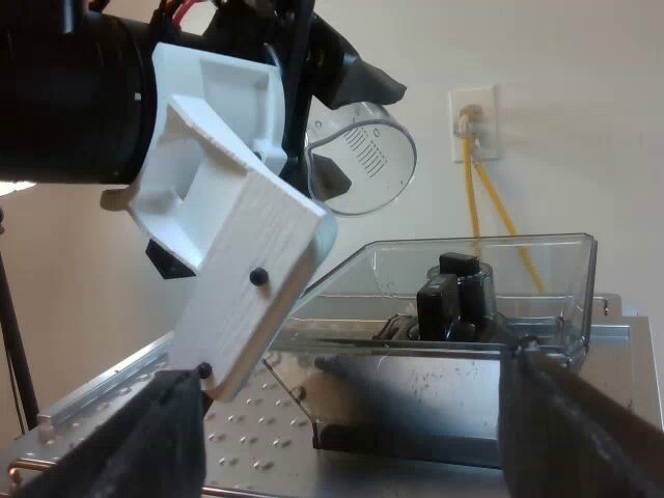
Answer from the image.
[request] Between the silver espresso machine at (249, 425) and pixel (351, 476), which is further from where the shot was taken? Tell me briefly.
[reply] The silver espresso machine at (249, 425), by depth.
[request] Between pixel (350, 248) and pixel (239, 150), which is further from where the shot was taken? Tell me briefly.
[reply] Pixel (350, 248), by depth.
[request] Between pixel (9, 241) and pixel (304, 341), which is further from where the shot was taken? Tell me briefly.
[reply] Pixel (9, 241), by depth.
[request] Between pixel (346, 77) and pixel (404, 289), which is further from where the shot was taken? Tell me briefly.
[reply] Pixel (404, 289), by depth.
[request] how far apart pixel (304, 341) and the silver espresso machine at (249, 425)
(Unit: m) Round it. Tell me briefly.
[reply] That's roughly 0.08m.
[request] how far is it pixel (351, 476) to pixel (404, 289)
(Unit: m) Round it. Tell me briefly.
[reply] My estimate is 0.16m.
